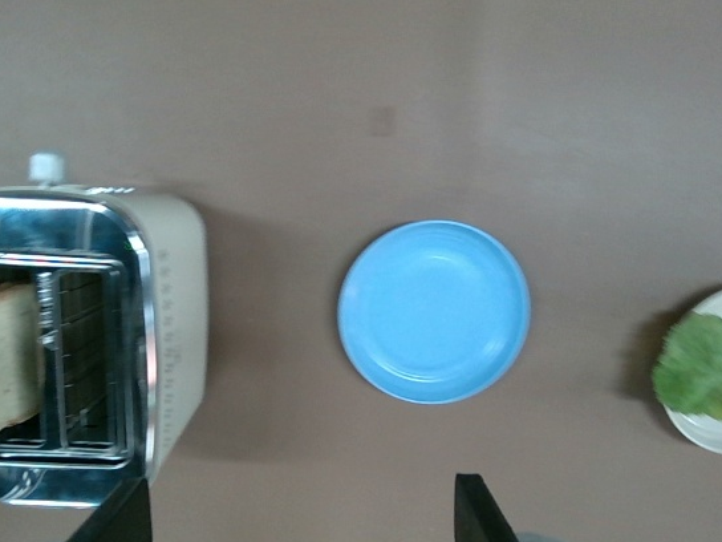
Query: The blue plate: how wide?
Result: about 20.2 centimeters
